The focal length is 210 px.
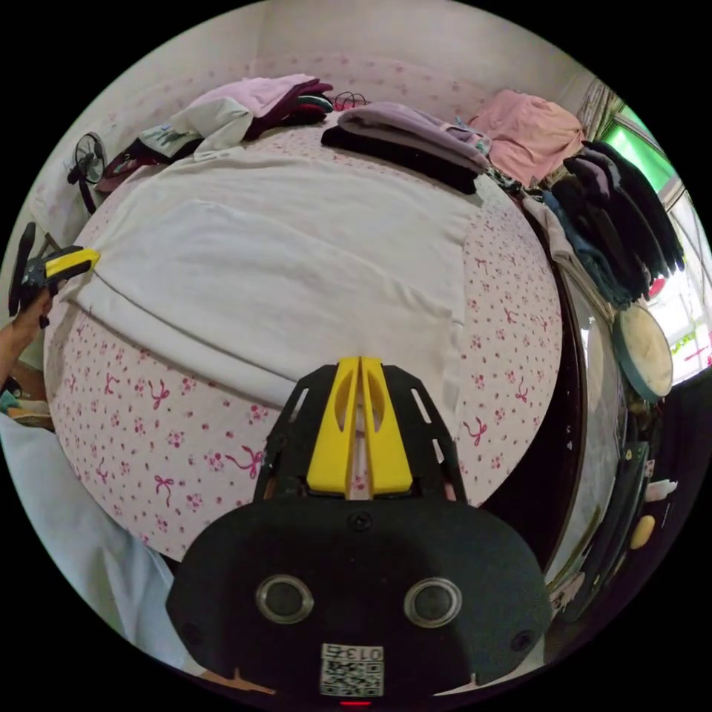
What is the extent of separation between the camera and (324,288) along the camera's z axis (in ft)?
0.59

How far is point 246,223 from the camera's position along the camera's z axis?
7.52 inches

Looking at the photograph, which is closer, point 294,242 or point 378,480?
point 378,480

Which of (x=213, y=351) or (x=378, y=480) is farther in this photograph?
(x=213, y=351)

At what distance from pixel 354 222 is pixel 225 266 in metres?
0.15

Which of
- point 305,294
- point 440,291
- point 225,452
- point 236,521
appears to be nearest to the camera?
point 236,521

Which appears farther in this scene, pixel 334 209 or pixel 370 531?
pixel 334 209

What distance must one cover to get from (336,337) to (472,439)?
0.16 meters

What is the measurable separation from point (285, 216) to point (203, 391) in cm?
21.0

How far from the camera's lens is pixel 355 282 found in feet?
0.61

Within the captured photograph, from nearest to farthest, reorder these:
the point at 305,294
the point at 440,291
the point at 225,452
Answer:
the point at 225,452, the point at 305,294, the point at 440,291

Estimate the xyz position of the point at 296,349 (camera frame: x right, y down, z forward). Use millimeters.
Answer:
(-49, -9, 162)

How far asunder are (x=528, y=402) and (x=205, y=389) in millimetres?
337

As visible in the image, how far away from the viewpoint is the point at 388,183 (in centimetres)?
26.5

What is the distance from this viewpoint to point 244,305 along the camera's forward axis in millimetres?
164

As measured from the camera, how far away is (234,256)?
175mm

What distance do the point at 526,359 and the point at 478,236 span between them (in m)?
0.21

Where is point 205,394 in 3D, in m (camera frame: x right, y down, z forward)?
(-0.127, 0.028, 0.145)

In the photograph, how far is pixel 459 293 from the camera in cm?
21.2

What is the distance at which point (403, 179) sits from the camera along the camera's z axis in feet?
0.93

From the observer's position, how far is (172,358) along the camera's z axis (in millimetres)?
140

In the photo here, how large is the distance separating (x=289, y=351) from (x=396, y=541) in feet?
0.48

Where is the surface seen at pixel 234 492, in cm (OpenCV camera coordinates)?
(-9.8, 10.5, 13.0)
